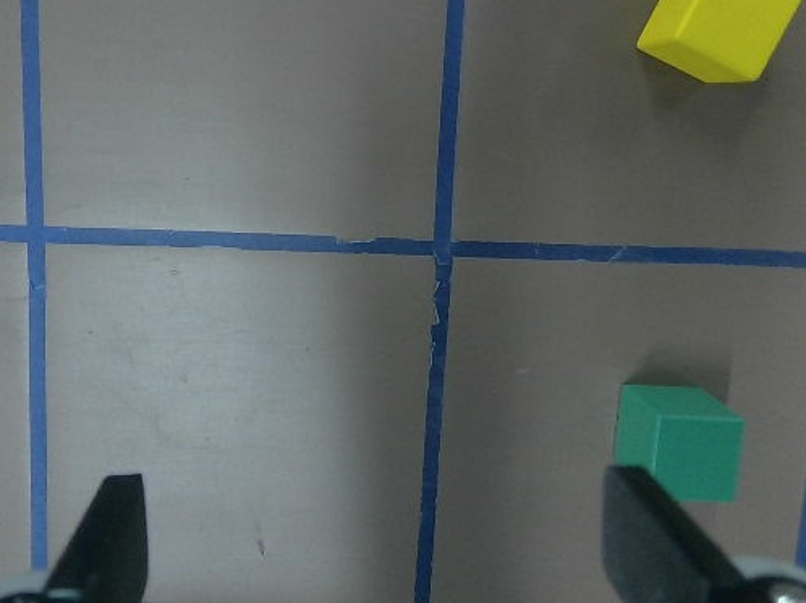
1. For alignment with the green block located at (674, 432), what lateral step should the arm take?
About 18.5cm to the right.
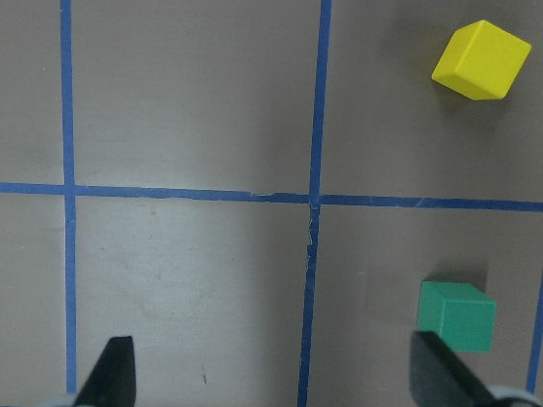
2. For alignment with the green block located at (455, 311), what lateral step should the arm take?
About 18.8cm to the right.
